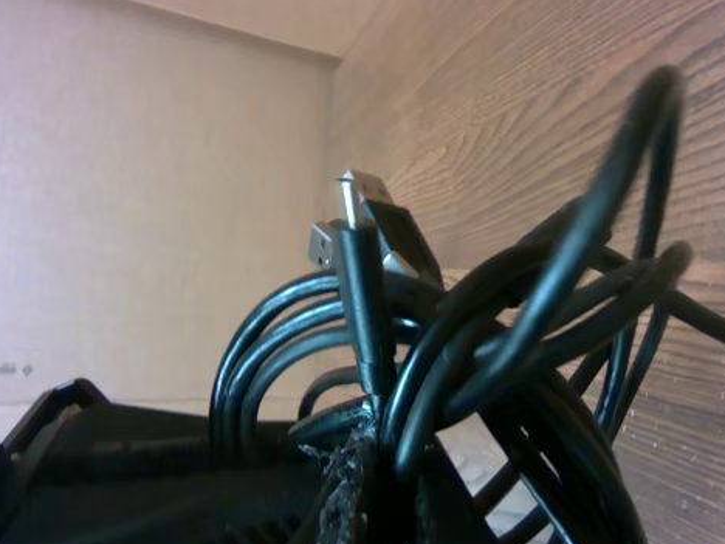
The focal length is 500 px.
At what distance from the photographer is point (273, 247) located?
3.035 feet

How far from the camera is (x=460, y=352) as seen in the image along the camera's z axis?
80mm

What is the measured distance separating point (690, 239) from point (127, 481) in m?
0.25

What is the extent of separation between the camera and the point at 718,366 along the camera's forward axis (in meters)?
0.21

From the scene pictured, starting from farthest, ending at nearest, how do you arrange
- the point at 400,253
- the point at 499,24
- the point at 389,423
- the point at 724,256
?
the point at 499,24, the point at 724,256, the point at 400,253, the point at 389,423

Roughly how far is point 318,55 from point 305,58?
1.50 inches

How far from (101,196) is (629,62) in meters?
0.82

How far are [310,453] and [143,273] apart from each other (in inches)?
32.36

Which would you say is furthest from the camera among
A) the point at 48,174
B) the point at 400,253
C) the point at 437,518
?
the point at 48,174

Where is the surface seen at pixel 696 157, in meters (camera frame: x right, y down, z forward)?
(0.162, -0.056, 0.229)

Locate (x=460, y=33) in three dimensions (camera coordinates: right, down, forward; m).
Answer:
(0.094, -0.226, 0.468)

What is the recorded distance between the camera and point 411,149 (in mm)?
569

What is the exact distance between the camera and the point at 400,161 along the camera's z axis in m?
0.60

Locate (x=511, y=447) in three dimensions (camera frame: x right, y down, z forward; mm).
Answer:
(27, 31, 87)

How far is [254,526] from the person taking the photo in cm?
11.3

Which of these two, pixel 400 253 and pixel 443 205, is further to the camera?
pixel 443 205

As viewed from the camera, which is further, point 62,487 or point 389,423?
point 62,487

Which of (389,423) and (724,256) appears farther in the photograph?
(724,256)

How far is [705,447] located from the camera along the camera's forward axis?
21.8cm

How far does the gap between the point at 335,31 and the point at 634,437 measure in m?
0.76

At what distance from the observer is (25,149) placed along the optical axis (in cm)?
83.5

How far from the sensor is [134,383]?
2.852ft

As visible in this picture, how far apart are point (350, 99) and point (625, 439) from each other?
0.68 m
